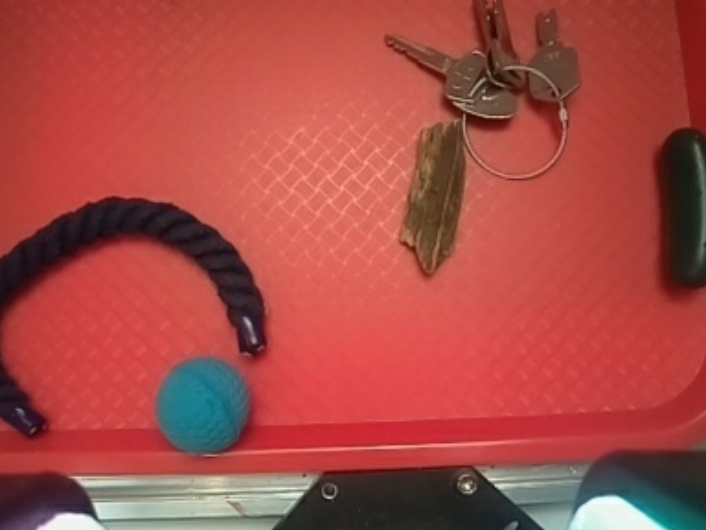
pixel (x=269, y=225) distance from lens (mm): 286
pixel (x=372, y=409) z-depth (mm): 279
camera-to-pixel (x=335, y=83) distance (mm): 294
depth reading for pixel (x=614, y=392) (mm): 281
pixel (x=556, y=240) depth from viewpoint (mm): 288
